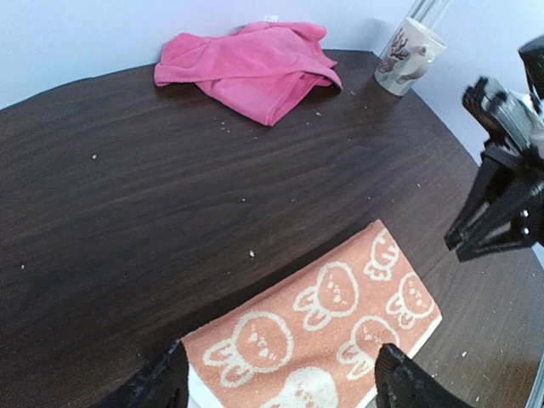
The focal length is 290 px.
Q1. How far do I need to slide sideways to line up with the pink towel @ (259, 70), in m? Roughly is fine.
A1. left 0.03

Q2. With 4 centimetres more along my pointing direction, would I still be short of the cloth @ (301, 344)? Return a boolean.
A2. True

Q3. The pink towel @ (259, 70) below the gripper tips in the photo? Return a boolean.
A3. False

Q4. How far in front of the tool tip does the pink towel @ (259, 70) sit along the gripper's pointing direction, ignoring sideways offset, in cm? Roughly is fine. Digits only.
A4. 31

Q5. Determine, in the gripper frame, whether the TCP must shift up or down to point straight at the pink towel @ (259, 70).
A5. up

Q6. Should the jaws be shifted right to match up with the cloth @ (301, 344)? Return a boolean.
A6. True

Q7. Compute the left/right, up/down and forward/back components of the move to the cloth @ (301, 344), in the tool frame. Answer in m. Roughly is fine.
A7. right 0.01 / down 0.09 / forward 0.08

